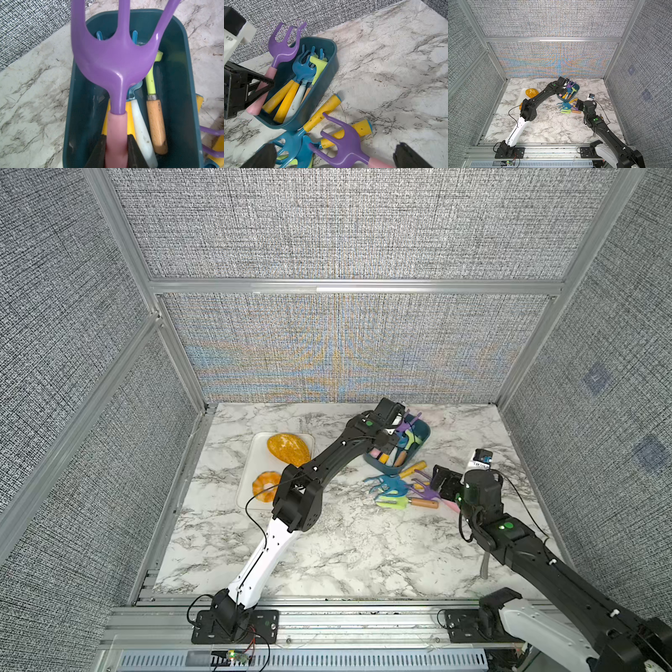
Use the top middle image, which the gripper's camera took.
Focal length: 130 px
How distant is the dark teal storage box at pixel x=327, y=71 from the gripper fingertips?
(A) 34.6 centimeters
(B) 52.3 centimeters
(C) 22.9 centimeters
C
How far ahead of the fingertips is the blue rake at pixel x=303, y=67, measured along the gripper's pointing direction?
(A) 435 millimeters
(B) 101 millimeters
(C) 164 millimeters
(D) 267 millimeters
D
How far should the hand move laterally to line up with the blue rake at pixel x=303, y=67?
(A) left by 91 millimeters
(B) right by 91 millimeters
A
